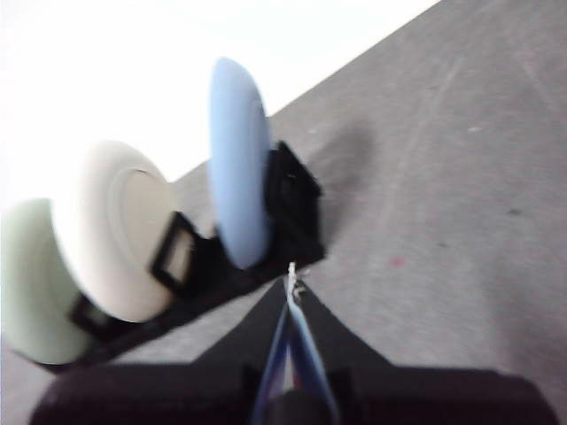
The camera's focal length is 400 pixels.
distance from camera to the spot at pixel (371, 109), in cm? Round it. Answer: 53 cm.
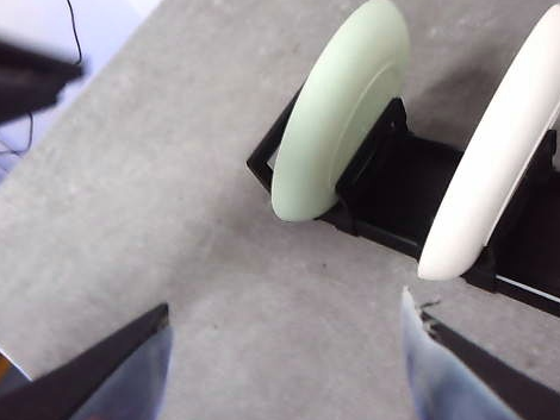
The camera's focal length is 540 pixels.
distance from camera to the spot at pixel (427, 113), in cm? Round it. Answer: 55 cm.
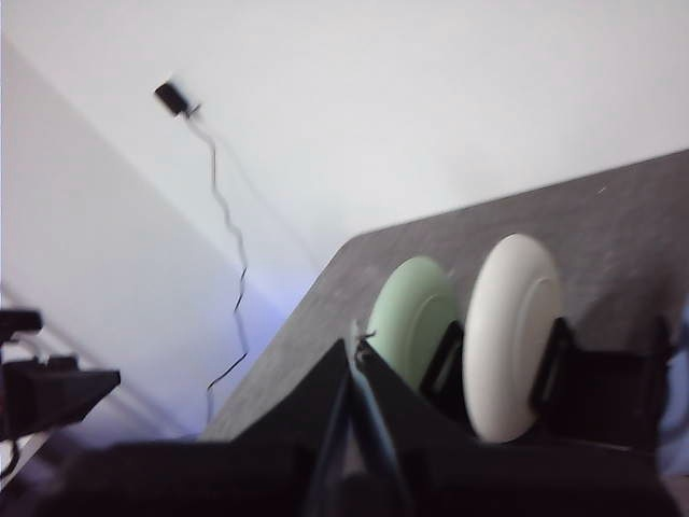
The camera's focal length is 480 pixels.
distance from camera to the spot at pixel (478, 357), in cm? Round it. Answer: 39 cm.
